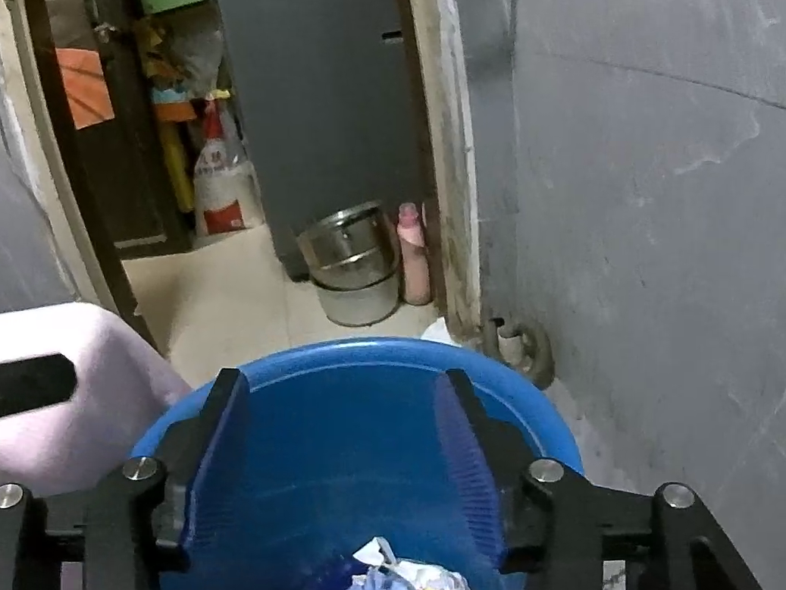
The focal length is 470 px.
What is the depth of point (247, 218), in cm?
168.1
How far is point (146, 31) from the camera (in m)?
1.44
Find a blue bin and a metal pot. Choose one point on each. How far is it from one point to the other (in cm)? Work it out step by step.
Blue bin: pixel (342, 453), depth ≈ 36.0 cm
Metal pot: pixel (350, 250), depth ≈ 97.7 cm
Gap across the image ≈ 17.8 cm
Depth gap = 97.7 − 36.0 = 61.7 cm
Total distance = √(gap across the image² + depth gap²) = √(17.8² + 61.7²) = 64.2 cm
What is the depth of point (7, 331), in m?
0.30
